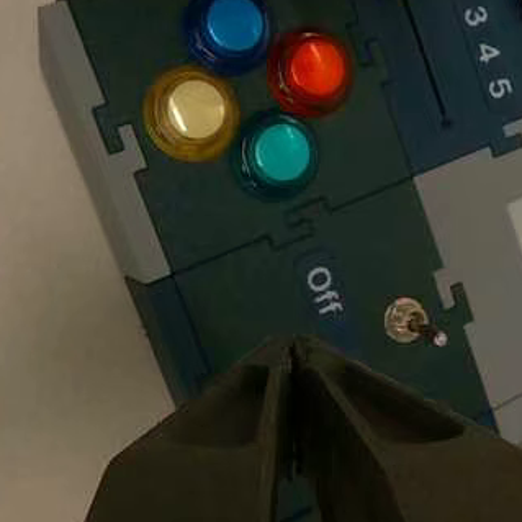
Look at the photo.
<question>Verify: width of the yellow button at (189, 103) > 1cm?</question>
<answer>Yes.</answer>
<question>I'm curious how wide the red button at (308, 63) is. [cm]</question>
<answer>~2.9cm.</answer>
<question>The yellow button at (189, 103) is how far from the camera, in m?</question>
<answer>~0.235m.</answer>
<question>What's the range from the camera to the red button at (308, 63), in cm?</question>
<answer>~24.6cm.</answer>
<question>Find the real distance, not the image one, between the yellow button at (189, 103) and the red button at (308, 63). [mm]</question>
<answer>~46mm.</answer>
